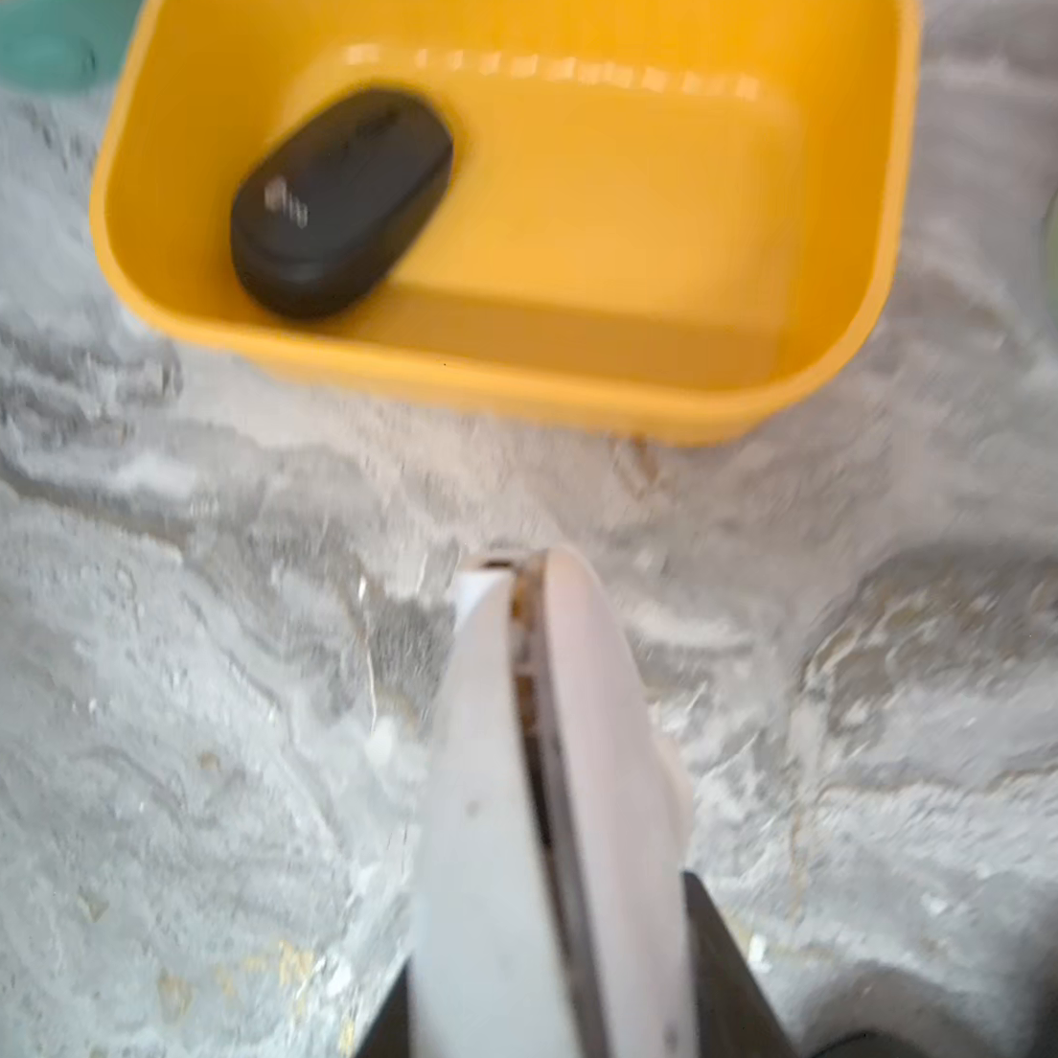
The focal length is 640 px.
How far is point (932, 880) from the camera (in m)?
0.210
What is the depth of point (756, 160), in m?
0.253
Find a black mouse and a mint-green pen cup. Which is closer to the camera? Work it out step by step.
Black mouse: at (338, 201), depth ~ 22.9 cm
Mint-green pen cup: at (51, 37), depth ~ 28.1 cm
Compare the depths: 22.9 < 28.1
Closer to the camera: black mouse
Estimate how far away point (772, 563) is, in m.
0.230
